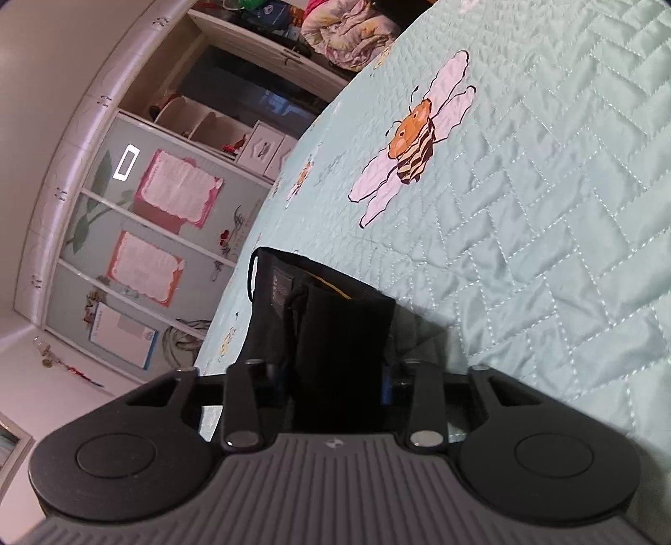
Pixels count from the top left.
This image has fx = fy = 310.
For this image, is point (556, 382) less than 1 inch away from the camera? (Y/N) N
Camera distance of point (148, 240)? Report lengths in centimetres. 226.9 centimetres
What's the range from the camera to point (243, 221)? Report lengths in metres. 2.469 metres
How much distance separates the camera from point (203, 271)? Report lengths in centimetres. 246.8 centimetres
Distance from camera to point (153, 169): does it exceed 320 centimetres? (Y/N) N
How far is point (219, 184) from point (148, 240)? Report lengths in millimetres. 776 millimetres
